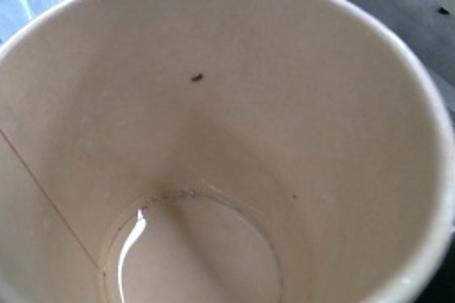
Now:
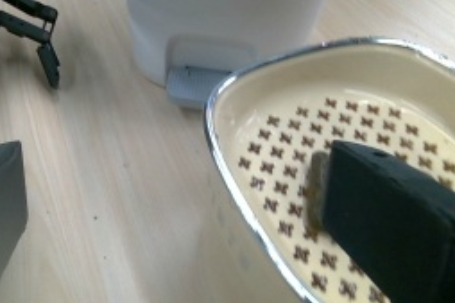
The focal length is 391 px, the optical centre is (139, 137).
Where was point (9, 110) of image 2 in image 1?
out of view
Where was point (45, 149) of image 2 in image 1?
out of view
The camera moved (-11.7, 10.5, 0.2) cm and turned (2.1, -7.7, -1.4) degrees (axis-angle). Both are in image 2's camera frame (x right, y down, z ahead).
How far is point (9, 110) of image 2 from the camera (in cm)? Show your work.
Same point in image 1: out of view, so can't triangulate
Depth ≈ 36.4 cm
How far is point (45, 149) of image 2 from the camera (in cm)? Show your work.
Same point in image 1: out of view, so can't triangulate
Depth ≈ 33.5 cm
